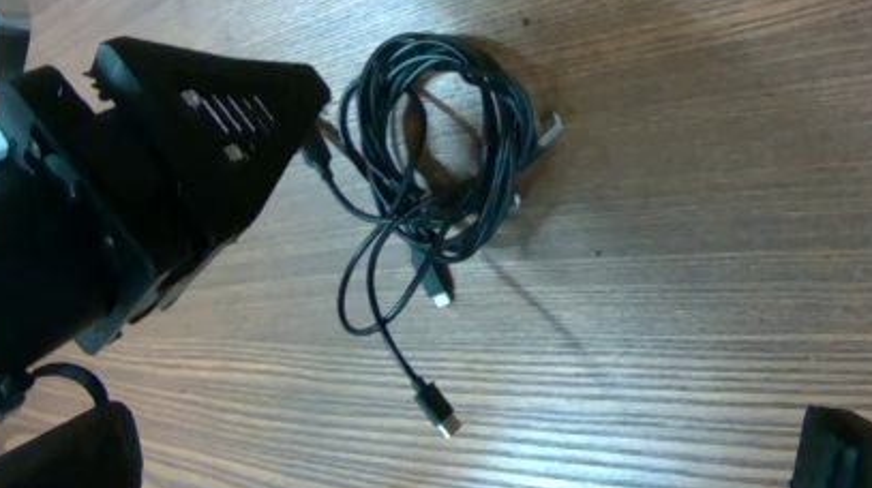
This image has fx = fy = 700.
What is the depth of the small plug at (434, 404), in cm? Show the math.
True size ≈ 3.1 cm
Opposite edges: (420, 386), (455, 432)
Apparent size = √((455 - 420)² + (432 - 386)²) = 58 px
Depth = focal length · true size / apparent size = 700 · 3.1 / 58 = 37.4 cm
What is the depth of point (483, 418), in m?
0.363
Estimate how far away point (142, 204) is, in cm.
18.5
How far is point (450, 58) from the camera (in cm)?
31.9
